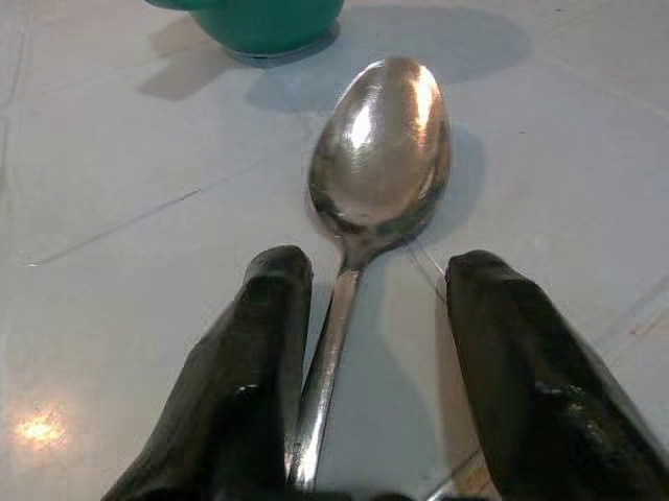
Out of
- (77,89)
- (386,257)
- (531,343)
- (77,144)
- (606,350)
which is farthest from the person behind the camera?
(77,89)

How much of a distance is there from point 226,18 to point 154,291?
122 millimetres

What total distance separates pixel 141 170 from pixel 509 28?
17.1 centimetres

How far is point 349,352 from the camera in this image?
9.6cm

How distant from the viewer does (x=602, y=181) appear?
127 mm

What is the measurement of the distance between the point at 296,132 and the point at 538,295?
10.7cm

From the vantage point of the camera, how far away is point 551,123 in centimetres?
14.6

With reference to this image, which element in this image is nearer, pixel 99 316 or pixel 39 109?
pixel 99 316

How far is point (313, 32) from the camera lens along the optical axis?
0.187 m

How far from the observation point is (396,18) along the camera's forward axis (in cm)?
21.0

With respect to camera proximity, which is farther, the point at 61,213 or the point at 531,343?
the point at 61,213

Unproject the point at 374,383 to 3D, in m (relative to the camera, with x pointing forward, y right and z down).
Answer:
(0.091, 0.009, 0.030)

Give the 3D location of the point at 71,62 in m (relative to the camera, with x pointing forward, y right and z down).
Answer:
(0.203, -0.126, -0.088)

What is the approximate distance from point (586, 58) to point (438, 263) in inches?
4.84

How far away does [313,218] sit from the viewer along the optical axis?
124 millimetres

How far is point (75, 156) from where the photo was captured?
154 millimetres

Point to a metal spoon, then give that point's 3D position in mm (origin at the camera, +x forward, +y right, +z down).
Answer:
(381, 145), at (123, 14, -29)

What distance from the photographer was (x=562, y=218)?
11.9 centimetres
